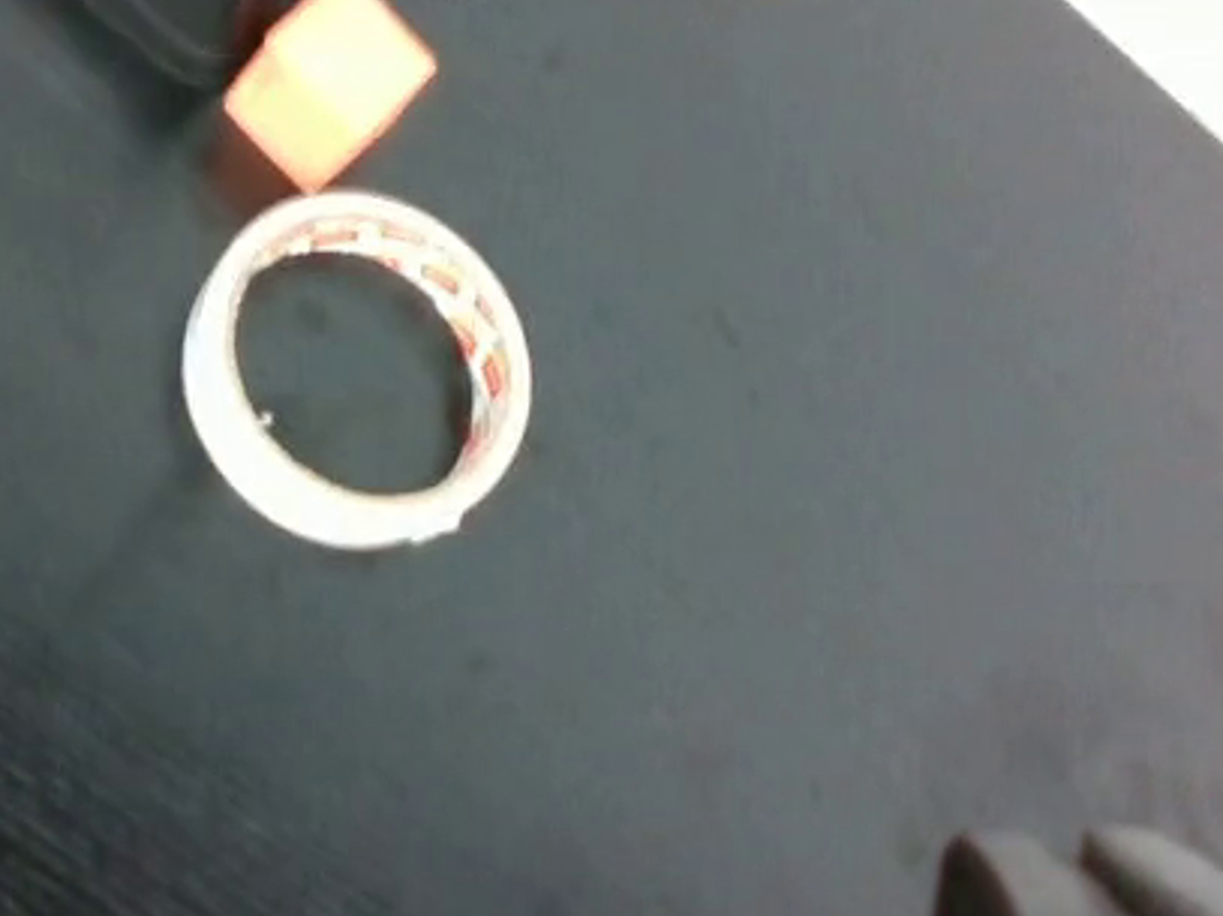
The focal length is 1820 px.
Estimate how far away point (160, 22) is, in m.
0.495
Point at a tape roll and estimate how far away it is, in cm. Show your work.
Position in the image: (365, 226)
Opposite edges: (217, 268), (498, 479)
Span in the image = sqrt((498 - 217)^2 + (479 - 268)^2) = 351 px
Real span: about 9.4 cm
Distance = focal length * real span / span in the image = 1820 * 9.4 / 351 = 48.7 cm
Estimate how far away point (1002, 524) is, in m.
0.578
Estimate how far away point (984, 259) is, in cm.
60.8
